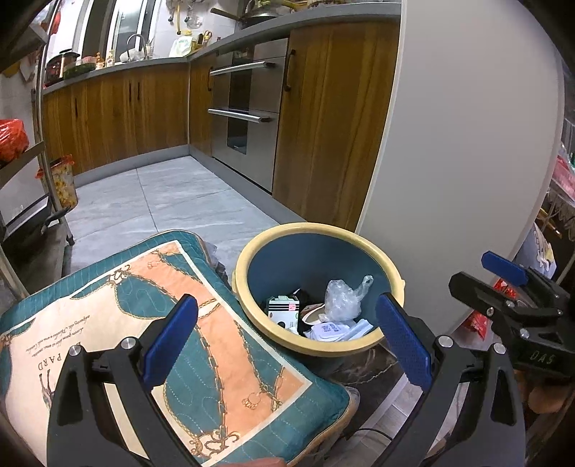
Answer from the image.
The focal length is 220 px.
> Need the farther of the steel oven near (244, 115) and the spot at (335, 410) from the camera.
steel oven near (244, 115)
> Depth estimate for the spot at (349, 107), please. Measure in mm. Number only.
473
